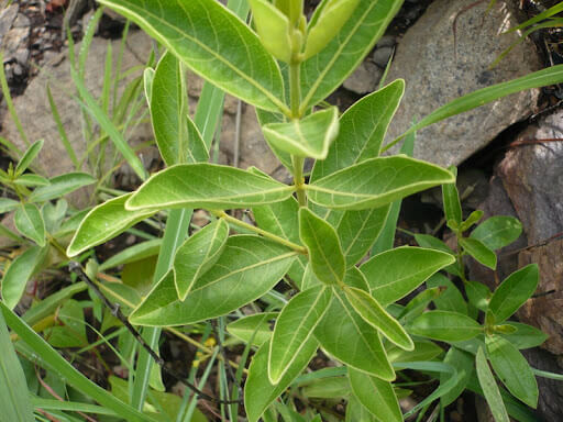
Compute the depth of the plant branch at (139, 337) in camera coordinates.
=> approximately 381 millimeters
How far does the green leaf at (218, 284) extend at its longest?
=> approximately 79 millimeters
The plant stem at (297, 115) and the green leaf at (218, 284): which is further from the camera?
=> the green leaf
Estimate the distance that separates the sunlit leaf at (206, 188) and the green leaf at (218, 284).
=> approximately 61 millimeters
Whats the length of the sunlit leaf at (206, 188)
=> approximately 65 millimeters
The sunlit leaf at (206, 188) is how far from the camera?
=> approximately 285 millimeters
